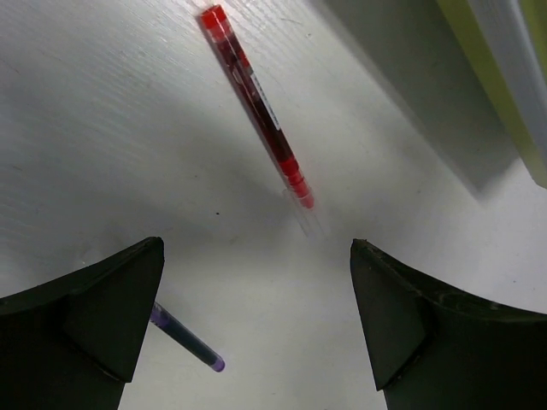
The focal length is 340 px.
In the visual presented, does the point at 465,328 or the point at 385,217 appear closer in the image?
the point at 465,328

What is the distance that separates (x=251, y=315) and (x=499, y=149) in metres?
0.223

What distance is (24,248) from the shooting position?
151 mm

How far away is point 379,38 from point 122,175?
140 mm

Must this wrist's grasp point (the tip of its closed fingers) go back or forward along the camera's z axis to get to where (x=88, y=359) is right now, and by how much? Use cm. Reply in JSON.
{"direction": "back", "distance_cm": 6.0}

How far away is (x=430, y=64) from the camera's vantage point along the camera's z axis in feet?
0.608

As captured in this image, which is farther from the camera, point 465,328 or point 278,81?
point 278,81

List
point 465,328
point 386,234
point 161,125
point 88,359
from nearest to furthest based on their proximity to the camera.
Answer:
point 465,328 < point 88,359 < point 161,125 < point 386,234

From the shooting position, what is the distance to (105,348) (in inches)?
3.87

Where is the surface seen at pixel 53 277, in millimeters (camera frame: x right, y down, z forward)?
(-106, 34, 164)

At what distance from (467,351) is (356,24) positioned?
0.486ft

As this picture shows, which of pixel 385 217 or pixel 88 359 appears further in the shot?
pixel 385 217

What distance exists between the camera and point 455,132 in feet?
0.729

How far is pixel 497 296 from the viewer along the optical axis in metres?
0.406

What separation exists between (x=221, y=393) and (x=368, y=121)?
0.796ft

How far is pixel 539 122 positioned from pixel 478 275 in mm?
269

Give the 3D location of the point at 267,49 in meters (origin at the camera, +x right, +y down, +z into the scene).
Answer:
(0.000, -0.070, 0.147)

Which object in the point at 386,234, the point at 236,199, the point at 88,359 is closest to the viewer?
the point at 88,359

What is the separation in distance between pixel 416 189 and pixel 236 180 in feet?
0.448

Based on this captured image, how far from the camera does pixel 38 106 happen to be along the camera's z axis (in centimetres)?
12.5

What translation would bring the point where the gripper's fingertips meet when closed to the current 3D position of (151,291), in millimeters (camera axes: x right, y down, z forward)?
(-42, 17, -13)

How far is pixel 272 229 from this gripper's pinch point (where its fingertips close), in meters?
0.055

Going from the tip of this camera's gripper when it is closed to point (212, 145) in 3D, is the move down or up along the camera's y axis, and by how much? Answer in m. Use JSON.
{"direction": "up", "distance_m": 0.047}

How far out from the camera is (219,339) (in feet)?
0.788

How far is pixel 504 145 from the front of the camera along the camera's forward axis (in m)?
0.251

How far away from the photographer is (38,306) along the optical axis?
73 mm

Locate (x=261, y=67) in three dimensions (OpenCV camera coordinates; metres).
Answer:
(-0.002, -0.063, 0.150)
